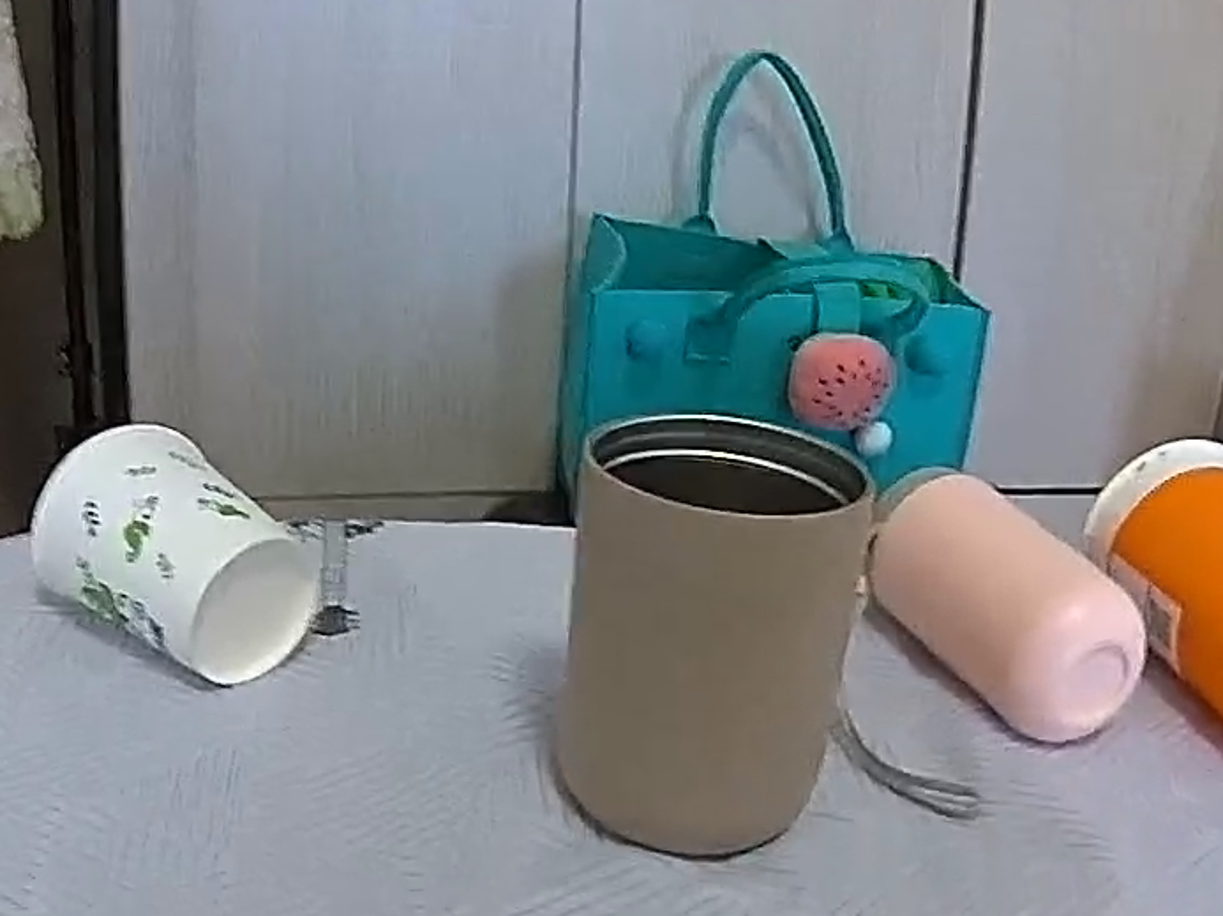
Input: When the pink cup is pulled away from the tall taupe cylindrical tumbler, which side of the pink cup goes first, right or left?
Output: Right
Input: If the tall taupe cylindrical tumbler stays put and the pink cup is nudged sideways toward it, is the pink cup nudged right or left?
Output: Left
